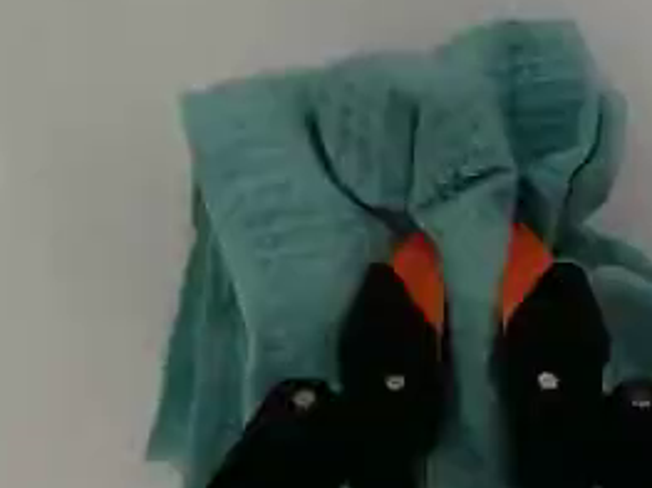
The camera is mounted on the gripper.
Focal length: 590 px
In this image, the depth of the towel near <506, 87> is roughly 5.9 inches.
In this image, the depth of the point at <628, 189> is roughly 7.9 inches.
In this image, the depth of the point at <551, 372> is roughly 4.3 inches.
In this image, the depth of the point at <415, 325> is roughly 4.8 inches.
In this image, the depth of the point at <412, 122> is roughly 5.9 inches.
In this image, the depth of the point at <353, 367> is roughly 4.8 inches.
Seen from the camera, the point at <142, 85> lies at a depth of 9.2 inches.
Seen from the camera, the point at <1, 191> lies at a depth of 9.6 inches.
